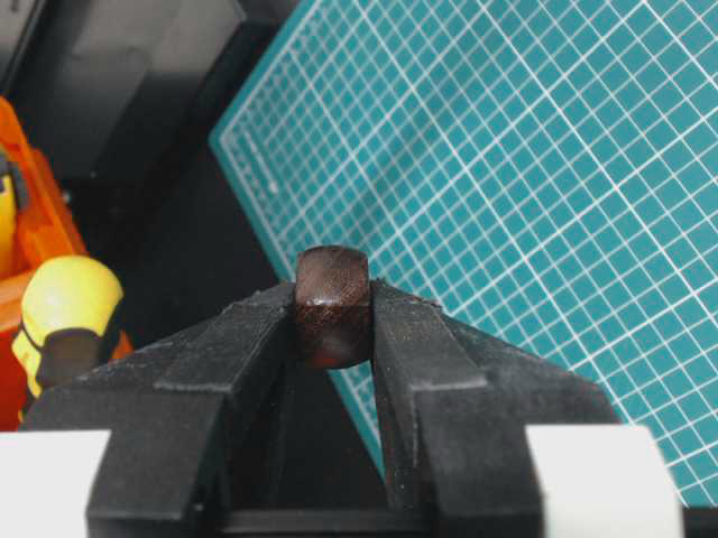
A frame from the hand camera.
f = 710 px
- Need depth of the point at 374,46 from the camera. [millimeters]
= 372
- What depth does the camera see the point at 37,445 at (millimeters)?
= 70
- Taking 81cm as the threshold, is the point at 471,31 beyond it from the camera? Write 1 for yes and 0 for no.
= 0
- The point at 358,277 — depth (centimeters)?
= 13.8
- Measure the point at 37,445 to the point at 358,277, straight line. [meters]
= 0.077
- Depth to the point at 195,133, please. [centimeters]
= 48.6
